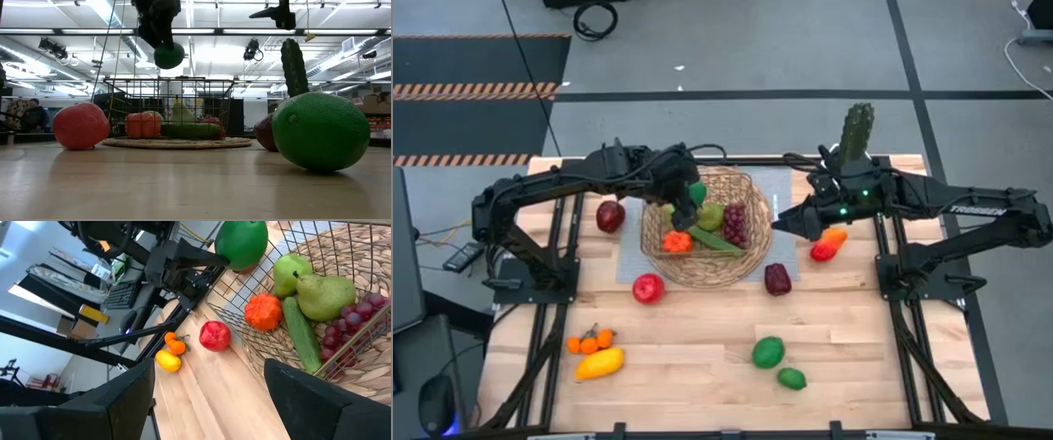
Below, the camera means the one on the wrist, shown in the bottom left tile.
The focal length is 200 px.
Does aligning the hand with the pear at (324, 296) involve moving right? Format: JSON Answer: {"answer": true}
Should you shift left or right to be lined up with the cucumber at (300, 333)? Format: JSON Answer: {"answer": "right"}
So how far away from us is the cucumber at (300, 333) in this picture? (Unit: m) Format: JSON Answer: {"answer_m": 0.341}
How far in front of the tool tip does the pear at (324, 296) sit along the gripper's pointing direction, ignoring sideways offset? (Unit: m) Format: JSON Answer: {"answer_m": 0.212}
